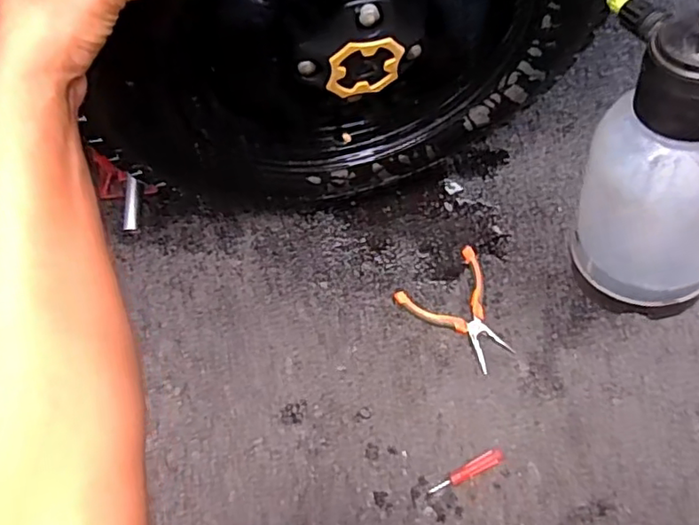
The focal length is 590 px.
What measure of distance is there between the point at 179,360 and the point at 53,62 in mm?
446

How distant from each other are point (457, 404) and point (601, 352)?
19.1 cm

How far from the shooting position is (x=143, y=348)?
703 mm

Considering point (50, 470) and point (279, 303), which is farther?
point (279, 303)

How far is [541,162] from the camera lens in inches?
31.24

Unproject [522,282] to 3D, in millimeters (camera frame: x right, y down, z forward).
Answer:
(220, 25, 735)

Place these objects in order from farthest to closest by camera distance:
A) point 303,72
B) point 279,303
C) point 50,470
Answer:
point 279,303
point 303,72
point 50,470

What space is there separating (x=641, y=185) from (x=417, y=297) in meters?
0.351

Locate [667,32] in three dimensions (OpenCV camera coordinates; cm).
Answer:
(20.1, -14.6, 36.0)

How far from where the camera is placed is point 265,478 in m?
0.656

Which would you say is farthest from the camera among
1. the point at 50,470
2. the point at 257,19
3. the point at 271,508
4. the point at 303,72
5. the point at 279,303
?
the point at 279,303

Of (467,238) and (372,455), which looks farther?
(467,238)

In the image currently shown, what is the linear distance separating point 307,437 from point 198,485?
127 millimetres

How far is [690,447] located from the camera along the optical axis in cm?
67.3

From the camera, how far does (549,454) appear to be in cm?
66.7

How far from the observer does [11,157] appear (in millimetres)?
296

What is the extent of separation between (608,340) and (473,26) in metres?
0.412

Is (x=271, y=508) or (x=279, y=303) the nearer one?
(x=271, y=508)

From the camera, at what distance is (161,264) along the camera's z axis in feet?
2.423

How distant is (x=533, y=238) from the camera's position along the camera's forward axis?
756mm

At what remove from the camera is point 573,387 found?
69.3 centimetres

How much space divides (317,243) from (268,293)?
0.293 ft

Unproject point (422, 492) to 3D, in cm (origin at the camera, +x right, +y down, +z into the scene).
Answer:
(8.2, 25.5, 65.5)
